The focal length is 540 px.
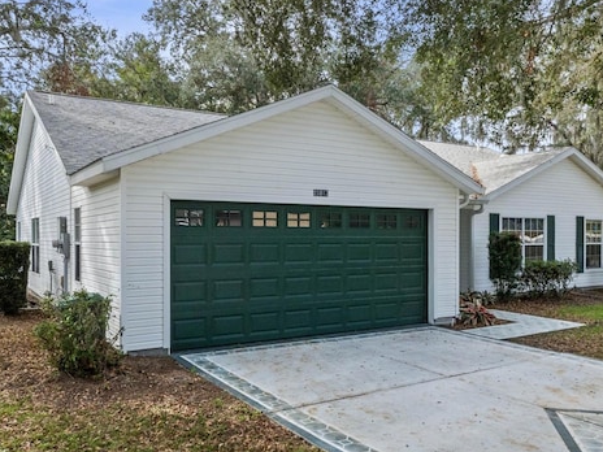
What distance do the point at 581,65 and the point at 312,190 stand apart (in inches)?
230

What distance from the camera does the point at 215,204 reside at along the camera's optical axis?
782cm

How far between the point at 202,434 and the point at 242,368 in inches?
84.5

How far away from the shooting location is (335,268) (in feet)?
28.9

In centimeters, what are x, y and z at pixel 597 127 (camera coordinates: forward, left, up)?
(1305, -740, 246)

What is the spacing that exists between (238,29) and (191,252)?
3.74 m

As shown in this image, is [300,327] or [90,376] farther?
[300,327]

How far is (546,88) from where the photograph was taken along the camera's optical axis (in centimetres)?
991

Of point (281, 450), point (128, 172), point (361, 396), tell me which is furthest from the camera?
point (128, 172)

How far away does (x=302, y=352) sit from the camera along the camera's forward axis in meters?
7.64

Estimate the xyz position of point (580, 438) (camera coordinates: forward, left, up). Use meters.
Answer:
(4.51, -2.38, -1.81)

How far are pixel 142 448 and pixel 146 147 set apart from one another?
12.7 ft

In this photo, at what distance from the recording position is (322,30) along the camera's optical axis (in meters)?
8.27

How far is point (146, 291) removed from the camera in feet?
23.9

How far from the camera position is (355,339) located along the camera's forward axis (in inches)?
335

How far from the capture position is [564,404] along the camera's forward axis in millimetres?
5397

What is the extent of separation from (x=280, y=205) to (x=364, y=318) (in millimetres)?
2502

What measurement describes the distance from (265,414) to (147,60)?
71.1ft

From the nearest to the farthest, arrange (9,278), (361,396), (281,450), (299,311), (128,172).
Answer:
(281,450)
(361,396)
(128,172)
(299,311)
(9,278)

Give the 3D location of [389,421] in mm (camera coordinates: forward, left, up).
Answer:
(4950, -811, -1800)

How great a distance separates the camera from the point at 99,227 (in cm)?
801

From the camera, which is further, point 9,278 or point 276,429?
point 9,278
